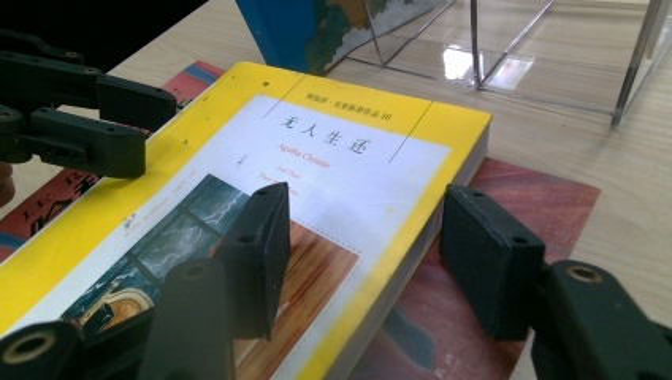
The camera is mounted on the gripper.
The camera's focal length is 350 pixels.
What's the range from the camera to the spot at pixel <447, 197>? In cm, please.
about 9 cm

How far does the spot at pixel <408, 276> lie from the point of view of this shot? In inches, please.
about 4 in

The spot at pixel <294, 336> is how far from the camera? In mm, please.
about 91 mm

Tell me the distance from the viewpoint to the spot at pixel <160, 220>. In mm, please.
about 133 mm

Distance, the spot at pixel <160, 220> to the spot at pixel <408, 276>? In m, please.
about 0.09 m

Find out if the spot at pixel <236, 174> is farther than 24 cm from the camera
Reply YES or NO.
NO

